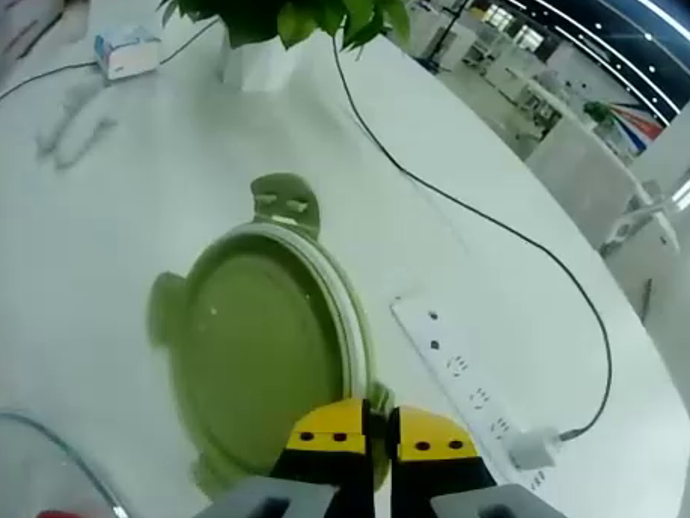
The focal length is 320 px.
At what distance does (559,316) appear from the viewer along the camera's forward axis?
1.321 ft

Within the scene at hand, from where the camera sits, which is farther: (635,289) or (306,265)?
(635,289)

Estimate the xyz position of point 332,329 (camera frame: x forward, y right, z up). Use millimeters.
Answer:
(138, -6, -31)

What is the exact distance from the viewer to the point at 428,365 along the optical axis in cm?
29.0

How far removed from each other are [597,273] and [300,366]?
70.0cm

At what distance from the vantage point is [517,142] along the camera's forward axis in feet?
9.963

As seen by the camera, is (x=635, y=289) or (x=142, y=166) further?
(x=635, y=289)

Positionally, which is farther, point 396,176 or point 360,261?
point 396,176

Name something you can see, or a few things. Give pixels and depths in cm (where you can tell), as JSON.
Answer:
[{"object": "bowl", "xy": [51, 441]}, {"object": "lid", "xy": [255, 356], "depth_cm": 14.9}, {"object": "white power strip", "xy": [466, 371], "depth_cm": 29.7}]

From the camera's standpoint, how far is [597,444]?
27.8 cm

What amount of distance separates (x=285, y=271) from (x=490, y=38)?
5.104 m

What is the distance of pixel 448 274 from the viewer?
371 mm

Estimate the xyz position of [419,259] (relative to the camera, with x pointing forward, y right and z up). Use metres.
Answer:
(0.368, 0.088, -0.001)

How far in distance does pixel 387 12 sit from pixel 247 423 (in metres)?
0.460

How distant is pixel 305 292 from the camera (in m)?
0.148

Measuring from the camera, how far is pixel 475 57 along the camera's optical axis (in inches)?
148.37

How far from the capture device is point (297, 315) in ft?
0.477

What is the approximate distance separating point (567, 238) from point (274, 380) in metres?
0.669
